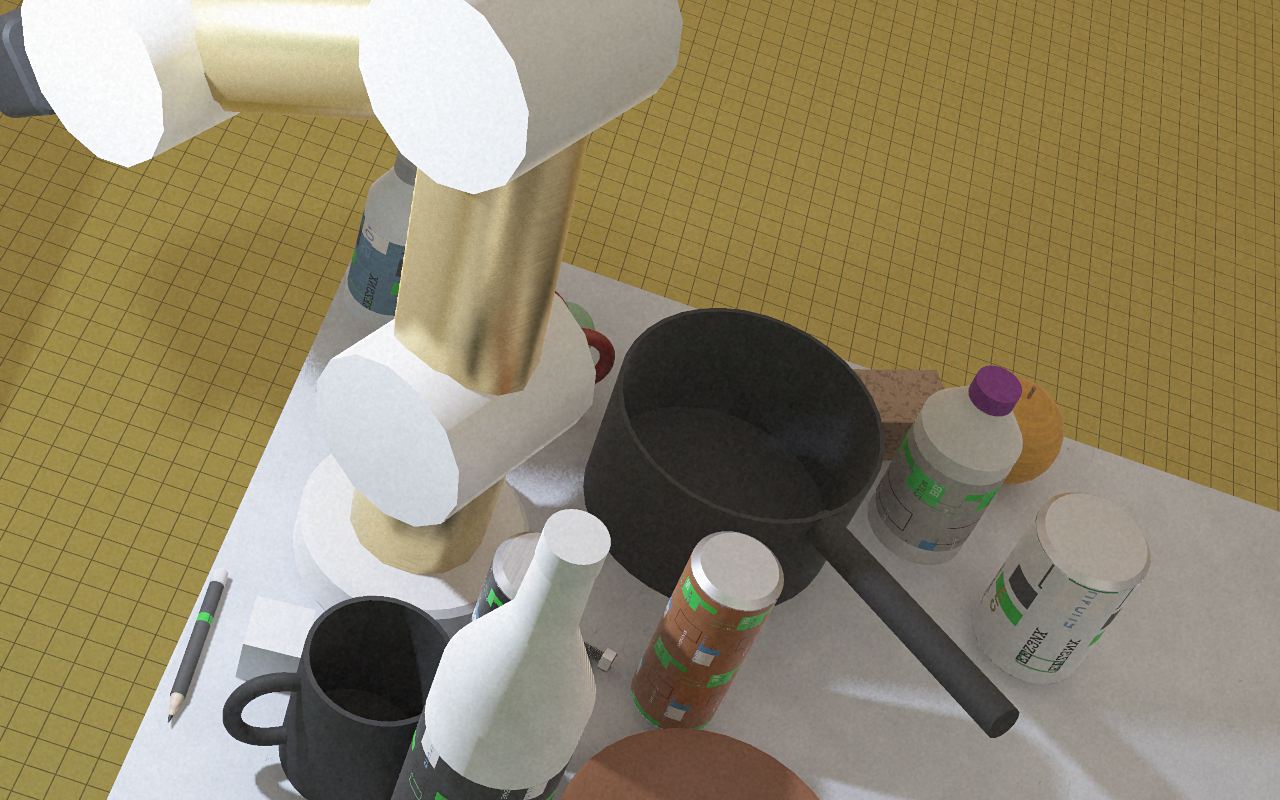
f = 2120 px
In the actual world, the pen at (x=197, y=640) is how far from the mug at (x=362, y=677)?
A. 0.8 feet B. 0.3 feet C. 0.5 feet D. 0.2 feet
-> B.
In the actual world, the can at (x=1060, y=587) is how far from the spot at pixel (x=1054, y=661)?
A. 0.2 feet B. 0.4 feet
-> A.
In the actual world, the spot at pixel (x=1161, y=633) is how far from the block at (x=274, y=638)?
A. 3.6 feet B. 1.0 feet C. 1.9 feet
-> C.
In the actual world, the spot at pixel (x=242, y=672) is how far from the spot at pixel (x=793, y=314)?
A. 1.8 feet B. 2.7 feet C. 4.2 feet
-> C.
In the actual world, the spot at pixel (x=1119, y=399) is how far from the spot at pixel (x=957, y=381)?
A. 0.3 feet B. 1.0 feet C. 0.7 feet D. 0.4 feet
-> C.
farther from camera: the pen at (x=197, y=640) or the spot at pixel (x=1161, y=633)?
A. the pen at (x=197, y=640) B. the spot at pixel (x=1161, y=633)
-> B.
I want to know how far the block at (x=274, y=638) is from the camera.
A. 1.1 feet B. 2.5 feet C. 3.8 feet D. 1.7 feet
-> C.
